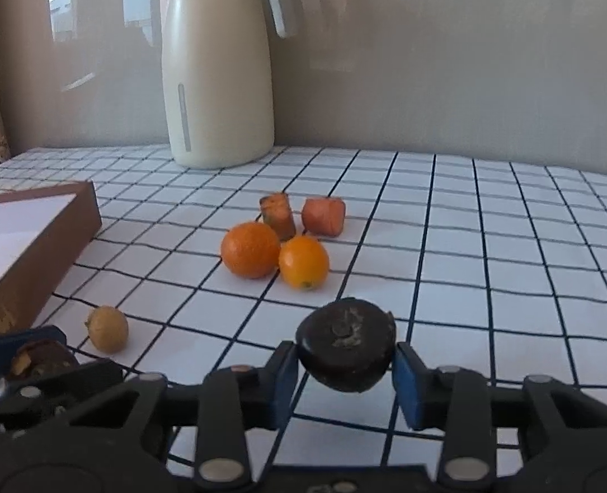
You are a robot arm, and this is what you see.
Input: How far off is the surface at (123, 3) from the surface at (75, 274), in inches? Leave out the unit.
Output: 18.8
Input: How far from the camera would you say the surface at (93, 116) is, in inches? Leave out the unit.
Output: 25.7
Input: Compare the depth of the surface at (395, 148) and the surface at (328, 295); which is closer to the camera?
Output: surface at (328, 295)
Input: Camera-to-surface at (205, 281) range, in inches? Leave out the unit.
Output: 11.5
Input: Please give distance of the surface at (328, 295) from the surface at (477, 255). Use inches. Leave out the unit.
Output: 4.7
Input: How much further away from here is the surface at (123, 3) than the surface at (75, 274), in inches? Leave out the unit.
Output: 9.1
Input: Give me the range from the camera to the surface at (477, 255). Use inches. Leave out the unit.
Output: 11.6
